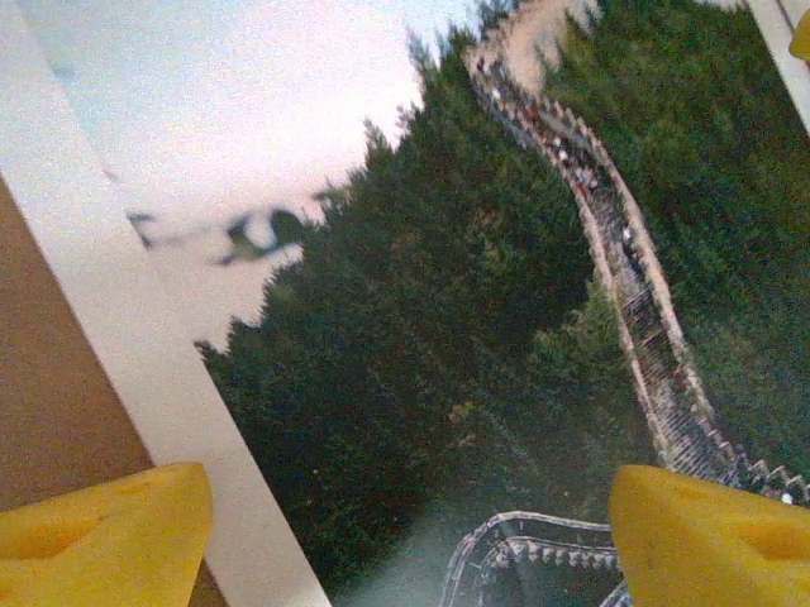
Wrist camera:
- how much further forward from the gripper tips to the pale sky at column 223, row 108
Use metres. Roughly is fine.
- 0.05 metres forward.
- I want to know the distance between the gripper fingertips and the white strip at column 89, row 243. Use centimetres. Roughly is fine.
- About 8 centimetres.
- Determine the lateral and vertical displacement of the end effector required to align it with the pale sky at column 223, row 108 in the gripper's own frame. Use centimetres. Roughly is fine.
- 4 centimetres to the left / 6 centimetres up.
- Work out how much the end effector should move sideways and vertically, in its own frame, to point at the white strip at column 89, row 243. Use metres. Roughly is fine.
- 0.06 metres to the left / 0.04 metres up.
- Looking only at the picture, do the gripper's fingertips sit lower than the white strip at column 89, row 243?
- Yes.
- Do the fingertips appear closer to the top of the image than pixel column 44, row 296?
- No.
